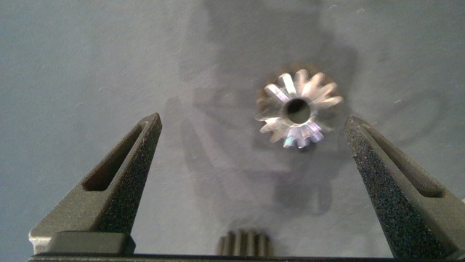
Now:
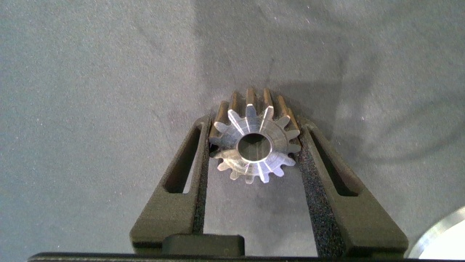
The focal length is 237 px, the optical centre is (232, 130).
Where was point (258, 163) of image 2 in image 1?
[299, 126]
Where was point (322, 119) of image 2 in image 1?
[354, 98]
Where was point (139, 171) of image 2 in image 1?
[182, 140]
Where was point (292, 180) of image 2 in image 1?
[320, 155]
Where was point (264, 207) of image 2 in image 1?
[292, 180]
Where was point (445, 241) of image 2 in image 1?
hidden
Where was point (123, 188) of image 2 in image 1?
[163, 156]
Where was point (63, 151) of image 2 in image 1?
[114, 117]
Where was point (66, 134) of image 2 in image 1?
[120, 101]
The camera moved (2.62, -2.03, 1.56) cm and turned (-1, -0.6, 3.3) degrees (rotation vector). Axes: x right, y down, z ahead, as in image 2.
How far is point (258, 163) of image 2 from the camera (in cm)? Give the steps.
Same point in image 1: (299, 126)
Lens distortion: small
With the camera's turn undone = (299, 126) rotated by (1, 0.6, -3.3) degrees = (301, 118)
Shift in y = 118 − 163 = -45 px
Pixels from centre = 118 − 130 = -12 px
Depth = (focal length × move down − pixels from centre × move ahead) / shift = (237 × (-2.03) − (-12) × 1.56) / (-45) = (-481.11 − (-18.72)) / (-45) = -462.39 / (-45) = 10.3 cm
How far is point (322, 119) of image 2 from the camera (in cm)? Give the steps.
Same point in image 1: (354, 98)
Lens distortion: small
With the camera's turn undone = (354, 98) rotated by (1, 0.6, -3.3) degrees = (355, 86)
Shift in x = 355 − 322 = 33 px
Pixels from centre = 355 − 232 = 123 px
Depth = (focal length × move right − pixels from centre × move ahead) / shift = (237 × 2.62 − 123 × 1.56) / 33 = (620.94 − 191.88) / 33 = 429.06 / 33 = 13.0 cm
